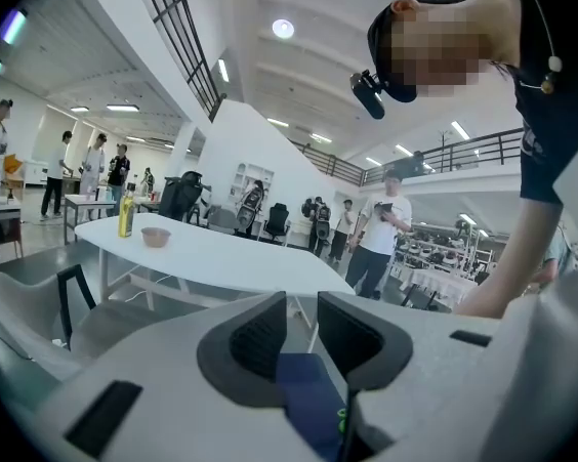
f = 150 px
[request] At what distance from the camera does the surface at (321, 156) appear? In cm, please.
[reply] 516.0cm
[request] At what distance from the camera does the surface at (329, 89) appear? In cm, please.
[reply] 370.3cm
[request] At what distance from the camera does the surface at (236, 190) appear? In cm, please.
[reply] 346.8cm
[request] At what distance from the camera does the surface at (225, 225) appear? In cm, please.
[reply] 212.0cm
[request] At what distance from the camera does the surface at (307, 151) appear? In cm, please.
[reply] 508.3cm
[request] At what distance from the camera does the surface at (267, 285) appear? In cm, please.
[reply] 50.1cm
